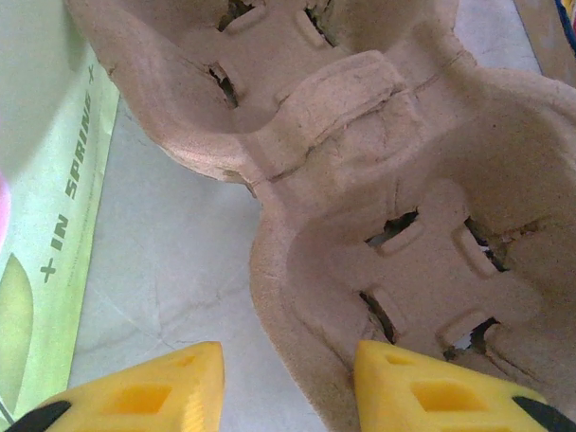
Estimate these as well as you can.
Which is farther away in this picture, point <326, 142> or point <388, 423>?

I'd go with point <326, 142>.

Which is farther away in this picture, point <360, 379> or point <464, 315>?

I'd go with point <464, 315>.

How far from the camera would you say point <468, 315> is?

Roughly 116 mm.

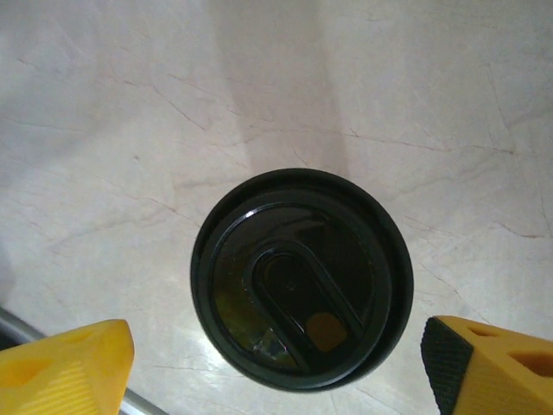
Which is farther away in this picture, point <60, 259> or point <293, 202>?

I'd go with point <60, 259>.

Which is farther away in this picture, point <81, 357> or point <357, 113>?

I'd go with point <357, 113>.

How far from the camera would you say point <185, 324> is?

Roughly 264 mm.

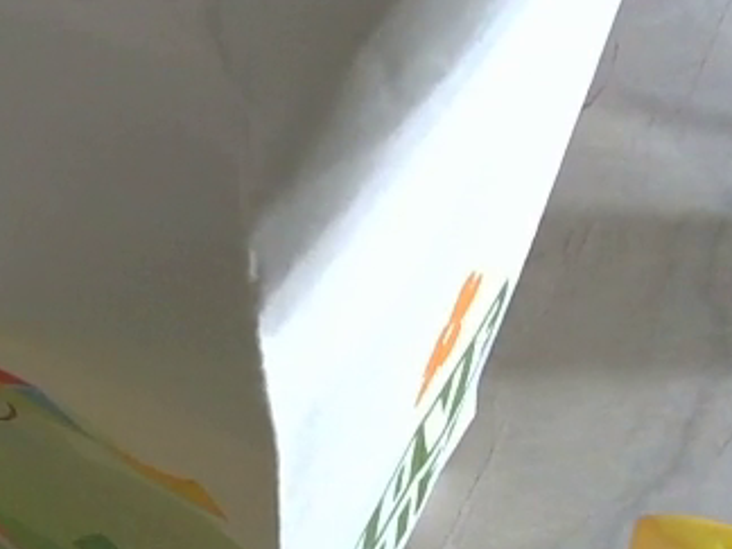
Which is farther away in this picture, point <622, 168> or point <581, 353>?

I'd go with point <622, 168>.

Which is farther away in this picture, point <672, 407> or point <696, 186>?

I'd go with point <696, 186>.

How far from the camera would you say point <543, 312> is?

Roughly 343 mm.

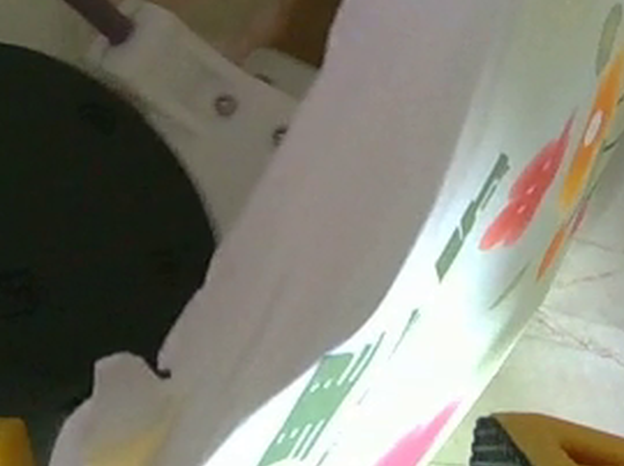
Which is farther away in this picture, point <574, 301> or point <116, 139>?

I'd go with point <574, 301>.

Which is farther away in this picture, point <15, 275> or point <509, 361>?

I'd go with point <509, 361>.

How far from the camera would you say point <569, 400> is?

Roughly 308 mm.

